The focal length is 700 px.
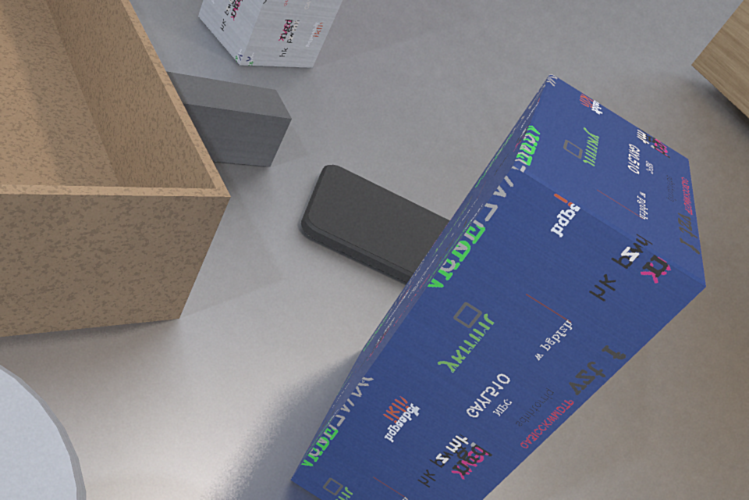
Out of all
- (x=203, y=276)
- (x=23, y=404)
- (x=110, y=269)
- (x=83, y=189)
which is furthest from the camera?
(x=203, y=276)

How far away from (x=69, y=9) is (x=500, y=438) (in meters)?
0.353

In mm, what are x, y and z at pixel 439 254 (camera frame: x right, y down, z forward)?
(23, 2, 249)

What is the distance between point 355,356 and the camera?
35.3 centimetres

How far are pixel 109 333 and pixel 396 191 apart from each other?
240 mm

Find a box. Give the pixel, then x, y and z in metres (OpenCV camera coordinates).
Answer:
(516, 308), at (0.043, 0.018, 0.212)

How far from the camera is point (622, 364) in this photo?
0.687 feet

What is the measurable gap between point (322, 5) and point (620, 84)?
56.1 centimetres

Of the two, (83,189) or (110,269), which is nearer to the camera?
(83,189)

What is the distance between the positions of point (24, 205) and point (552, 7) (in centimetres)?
100.8

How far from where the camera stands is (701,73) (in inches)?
45.06

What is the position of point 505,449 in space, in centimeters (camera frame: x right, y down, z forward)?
(4.5, 6.8, 24.0)

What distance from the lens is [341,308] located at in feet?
1.228

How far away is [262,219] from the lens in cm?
39.9

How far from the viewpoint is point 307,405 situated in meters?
0.318

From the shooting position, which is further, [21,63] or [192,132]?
[21,63]

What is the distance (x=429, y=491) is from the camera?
26.3 centimetres

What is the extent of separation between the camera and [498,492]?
33.1cm
